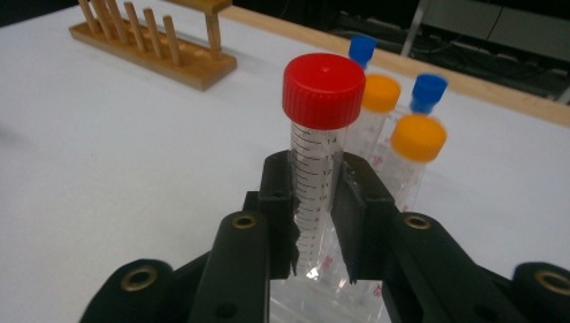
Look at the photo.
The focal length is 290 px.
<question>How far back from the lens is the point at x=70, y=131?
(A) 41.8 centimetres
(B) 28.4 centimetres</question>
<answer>(B)</answer>
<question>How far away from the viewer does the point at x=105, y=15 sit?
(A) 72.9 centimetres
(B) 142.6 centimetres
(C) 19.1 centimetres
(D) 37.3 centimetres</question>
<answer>(D)</answer>
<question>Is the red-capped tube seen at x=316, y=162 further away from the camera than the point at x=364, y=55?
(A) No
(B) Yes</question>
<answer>(A)</answer>
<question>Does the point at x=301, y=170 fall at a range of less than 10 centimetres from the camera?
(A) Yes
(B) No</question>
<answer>(A)</answer>
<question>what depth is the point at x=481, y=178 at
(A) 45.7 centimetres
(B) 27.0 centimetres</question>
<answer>(B)</answer>
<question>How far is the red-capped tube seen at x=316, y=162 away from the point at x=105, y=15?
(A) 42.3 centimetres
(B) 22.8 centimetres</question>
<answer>(A)</answer>
